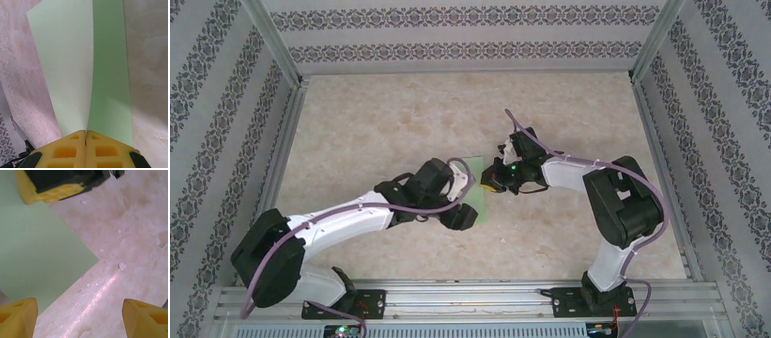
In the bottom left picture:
fingertips to the sheet at <21, 247> along approach axis ... 56 mm
the sheet at <21, 247> offset from gripper (L/R) ... left 58 mm
